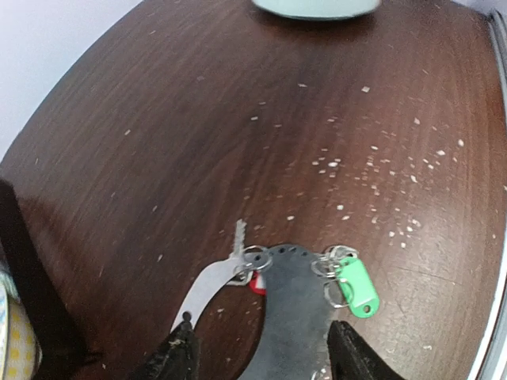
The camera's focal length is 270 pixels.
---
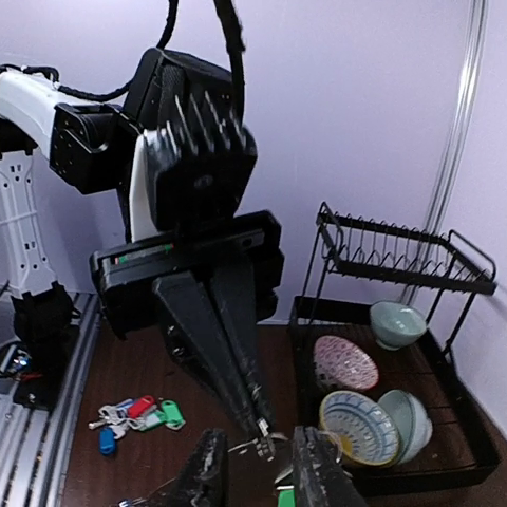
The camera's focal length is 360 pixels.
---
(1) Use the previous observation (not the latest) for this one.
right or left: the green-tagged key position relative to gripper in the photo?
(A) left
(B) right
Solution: (B) right
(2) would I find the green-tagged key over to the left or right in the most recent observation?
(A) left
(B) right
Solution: (A) left
